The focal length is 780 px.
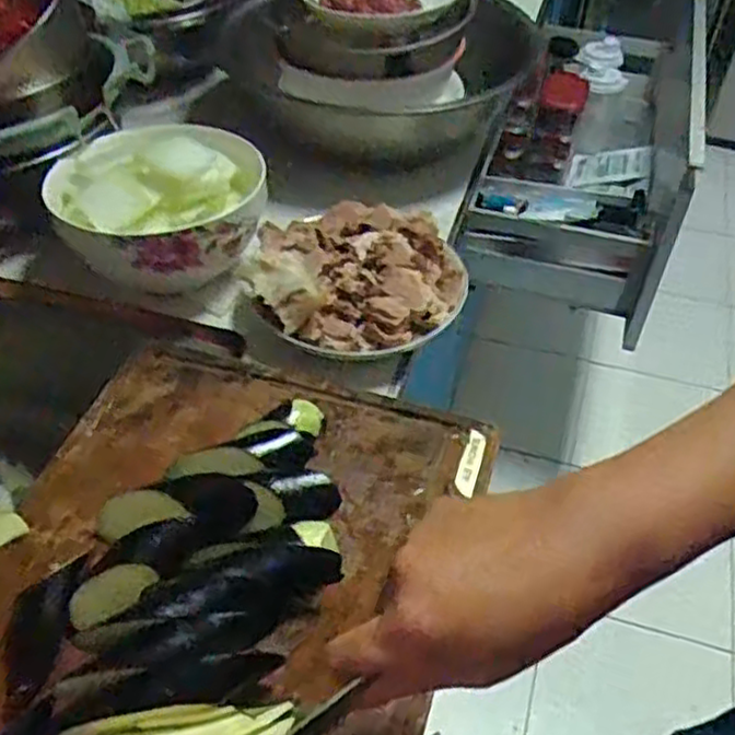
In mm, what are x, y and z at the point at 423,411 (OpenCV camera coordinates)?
(40, 31, 546)

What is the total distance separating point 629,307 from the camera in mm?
1212

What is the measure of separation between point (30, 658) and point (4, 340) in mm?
398

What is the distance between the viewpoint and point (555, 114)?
1382 mm

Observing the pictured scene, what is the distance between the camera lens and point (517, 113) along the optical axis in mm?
1357

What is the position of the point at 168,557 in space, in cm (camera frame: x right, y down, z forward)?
(-10.9, 10.4, 42.7)

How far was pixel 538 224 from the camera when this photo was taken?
3.730ft

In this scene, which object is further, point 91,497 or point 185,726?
point 91,497

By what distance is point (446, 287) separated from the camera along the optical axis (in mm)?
640

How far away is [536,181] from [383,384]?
3.028 ft

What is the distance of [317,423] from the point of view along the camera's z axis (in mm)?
505

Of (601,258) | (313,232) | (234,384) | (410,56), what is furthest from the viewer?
(601,258)

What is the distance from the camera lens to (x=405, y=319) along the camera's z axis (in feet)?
1.953

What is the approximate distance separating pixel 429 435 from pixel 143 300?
0.303 m

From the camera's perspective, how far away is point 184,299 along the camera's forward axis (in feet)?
2.210

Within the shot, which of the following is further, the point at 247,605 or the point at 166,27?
the point at 166,27

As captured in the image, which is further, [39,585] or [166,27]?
[166,27]

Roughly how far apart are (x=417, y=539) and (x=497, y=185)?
3.583 ft

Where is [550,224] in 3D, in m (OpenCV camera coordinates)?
(0.269, -0.209, 1.139)

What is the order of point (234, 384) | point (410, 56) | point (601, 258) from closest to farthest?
point (234, 384), point (410, 56), point (601, 258)

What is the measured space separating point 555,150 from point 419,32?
27.97 inches

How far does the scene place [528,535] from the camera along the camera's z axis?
0.304m

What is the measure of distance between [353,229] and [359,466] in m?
0.223
